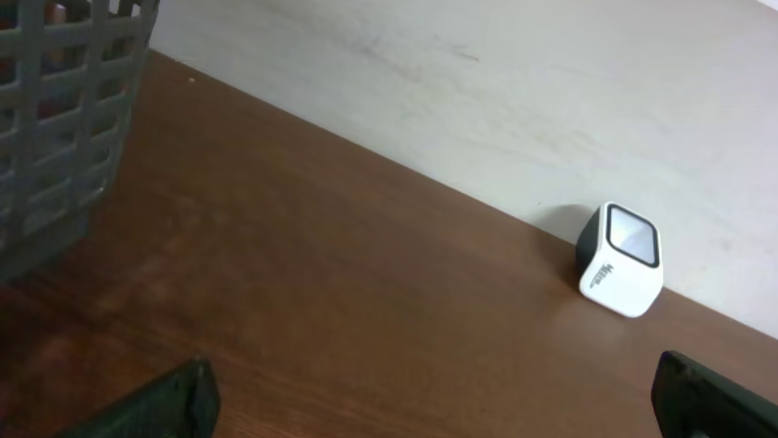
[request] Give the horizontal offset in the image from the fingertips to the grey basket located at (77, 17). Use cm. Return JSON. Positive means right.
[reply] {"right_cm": -16.4}
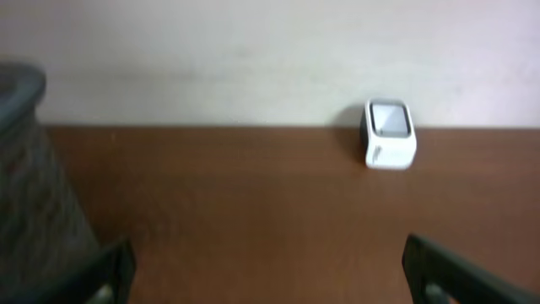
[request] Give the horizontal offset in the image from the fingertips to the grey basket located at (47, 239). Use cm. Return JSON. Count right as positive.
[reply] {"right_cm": -20.6}
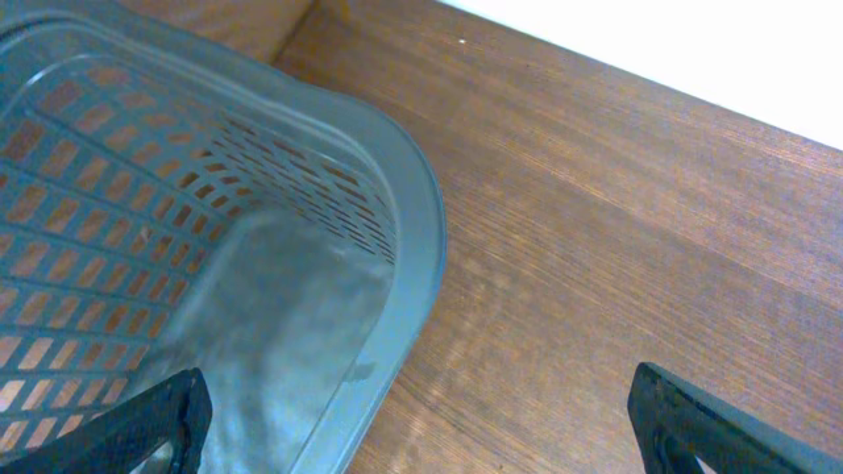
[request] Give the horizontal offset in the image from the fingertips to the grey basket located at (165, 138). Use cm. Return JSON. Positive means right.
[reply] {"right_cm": -21.0}
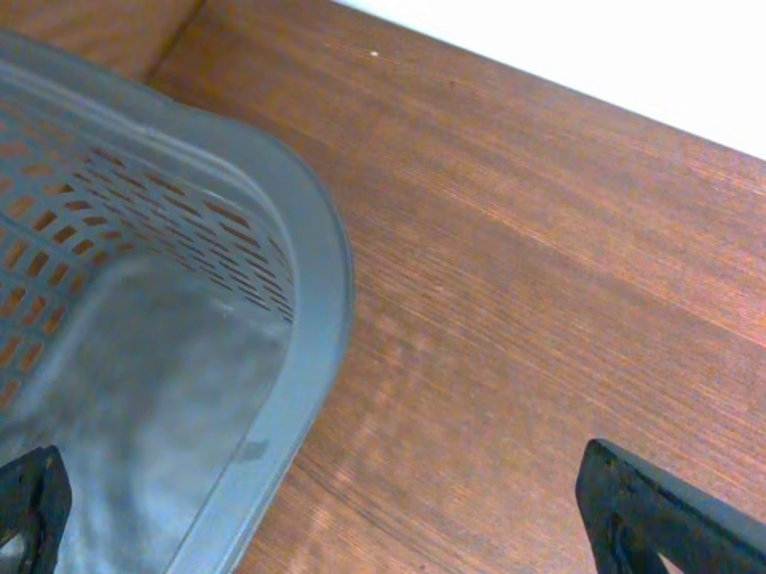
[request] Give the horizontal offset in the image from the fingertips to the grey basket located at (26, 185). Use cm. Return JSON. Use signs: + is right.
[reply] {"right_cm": -20.1}
